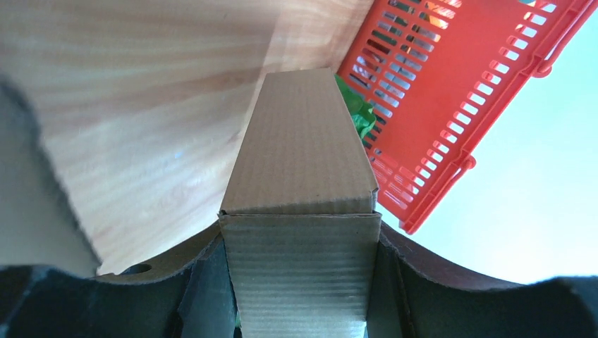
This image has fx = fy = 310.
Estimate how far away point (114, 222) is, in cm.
19.8
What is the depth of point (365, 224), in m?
0.10
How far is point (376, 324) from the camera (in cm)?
10.5
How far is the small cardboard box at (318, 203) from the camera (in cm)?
9.9
